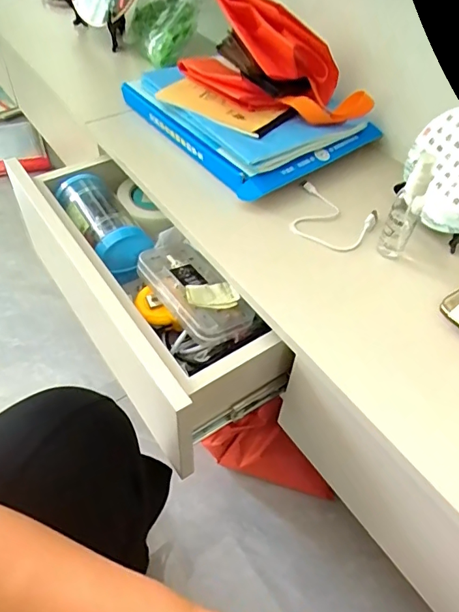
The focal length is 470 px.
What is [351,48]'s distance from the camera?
68.1cm

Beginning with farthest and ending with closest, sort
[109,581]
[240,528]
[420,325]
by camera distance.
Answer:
[240,528], [420,325], [109,581]

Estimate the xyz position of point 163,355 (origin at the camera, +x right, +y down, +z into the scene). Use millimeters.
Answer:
(-68, 52, 489)

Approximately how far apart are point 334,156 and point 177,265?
0.895 feet

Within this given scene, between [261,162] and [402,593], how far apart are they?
0.643m

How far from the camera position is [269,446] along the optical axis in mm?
755

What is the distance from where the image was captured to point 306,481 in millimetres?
762

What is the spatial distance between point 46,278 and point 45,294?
0.045 m

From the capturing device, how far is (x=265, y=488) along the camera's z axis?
77.5 centimetres

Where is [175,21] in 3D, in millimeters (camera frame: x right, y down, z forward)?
(-108, -571, 947)

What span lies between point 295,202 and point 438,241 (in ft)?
0.617

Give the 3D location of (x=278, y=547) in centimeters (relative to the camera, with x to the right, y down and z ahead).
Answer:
(7.8, 38.2, 74.6)

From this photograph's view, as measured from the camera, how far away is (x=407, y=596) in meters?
0.681

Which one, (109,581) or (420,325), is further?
(420,325)

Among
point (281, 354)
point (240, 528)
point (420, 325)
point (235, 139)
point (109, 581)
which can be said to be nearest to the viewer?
point (109, 581)

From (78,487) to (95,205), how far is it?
465 mm

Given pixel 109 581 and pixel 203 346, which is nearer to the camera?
pixel 109 581

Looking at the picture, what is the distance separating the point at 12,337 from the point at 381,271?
0.806 m

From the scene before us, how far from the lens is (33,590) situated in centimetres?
24.6

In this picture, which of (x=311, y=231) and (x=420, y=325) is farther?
(x=311, y=231)

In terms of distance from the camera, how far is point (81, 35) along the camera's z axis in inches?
52.37

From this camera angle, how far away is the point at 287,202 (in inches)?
24.61

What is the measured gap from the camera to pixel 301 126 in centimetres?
66.9
